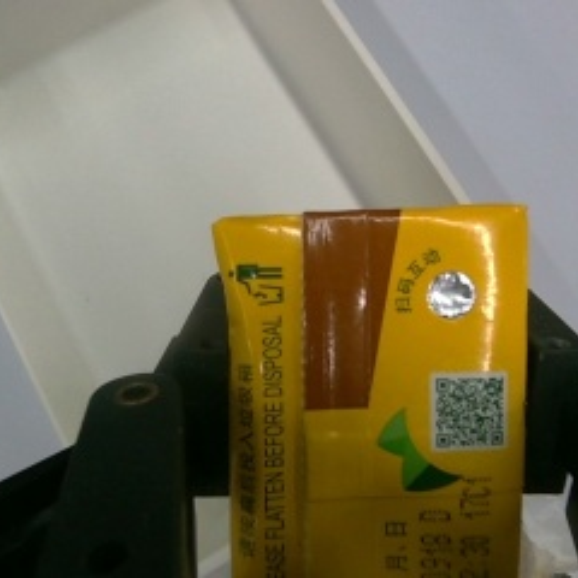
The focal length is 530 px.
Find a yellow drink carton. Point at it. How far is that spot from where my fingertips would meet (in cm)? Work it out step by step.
Where the fingertips would meet: pixel (370, 319), depth ≈ 11.2 cm
Yellow drink carton: pixel (369, 362), depth ≈ 7.4 cm
Ahead = object depth - fingertip depth = 7.4 - 11.2 = -3.8 cm
Right of the fingertips ≈ -0.3 cm
Down from the fingertips ≈ 0.4 cm
Total distance = √(ahead² + right² + down²) = √((-3.8)² + (-0.3)² + 0.4²) = 3.8 cm
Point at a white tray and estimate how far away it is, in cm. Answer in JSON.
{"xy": [181, 155], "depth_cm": 29.5}
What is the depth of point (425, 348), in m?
0.074
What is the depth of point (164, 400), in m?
0.070
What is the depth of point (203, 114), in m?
0.299
